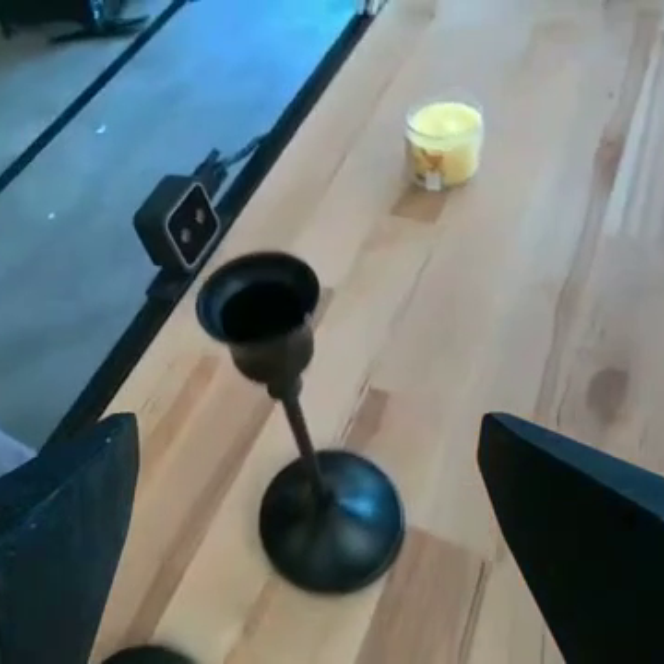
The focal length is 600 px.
1. sideways + vertical offset from gripper axis to the candle stick holder @ (332, 513)
20 mm right and 114 mm down to line up with the candle stick holder @ (332, 513).
2. For alignment with the yellow candle jar, what lateral step should the arm take?
Roughly 102 mm right.
3. How far into the scene is the yellow candle jar, counting from the camera?
Depth: 377 mm.
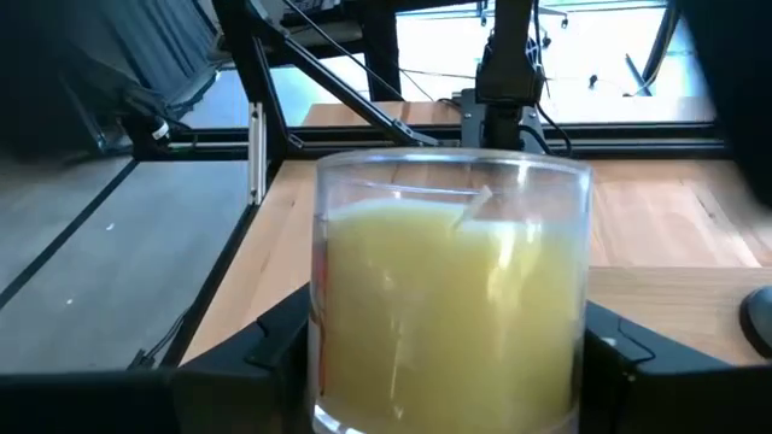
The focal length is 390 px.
4. How far into the scene is the yellow candle, counting from the camera?
Depth: 56 mm.
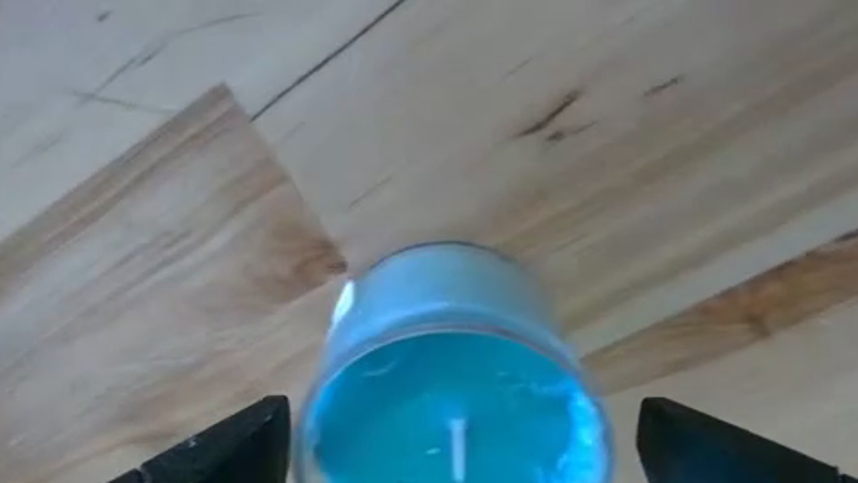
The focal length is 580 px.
5. How far into the scene is the blue candle @ (454, 417), counting from the camera?
Depth: 96 mm.
